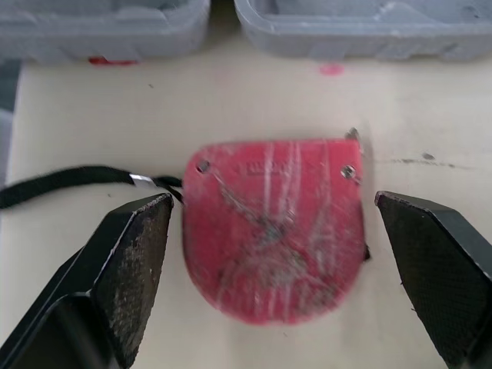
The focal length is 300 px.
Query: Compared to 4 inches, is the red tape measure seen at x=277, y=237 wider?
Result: no
